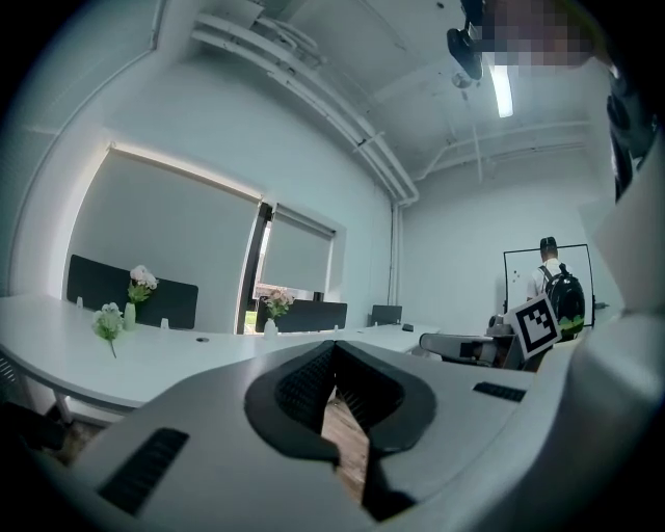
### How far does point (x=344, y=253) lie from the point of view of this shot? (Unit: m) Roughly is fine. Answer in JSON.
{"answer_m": 1.49}

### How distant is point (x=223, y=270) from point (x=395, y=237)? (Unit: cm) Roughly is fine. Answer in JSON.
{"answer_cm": 218}

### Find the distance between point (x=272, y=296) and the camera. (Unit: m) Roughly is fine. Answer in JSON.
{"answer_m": 0.86}

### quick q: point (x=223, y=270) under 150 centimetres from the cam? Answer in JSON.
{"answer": true}

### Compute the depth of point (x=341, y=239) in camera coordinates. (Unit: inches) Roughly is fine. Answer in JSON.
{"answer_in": 61}

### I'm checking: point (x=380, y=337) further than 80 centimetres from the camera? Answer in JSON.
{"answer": true}

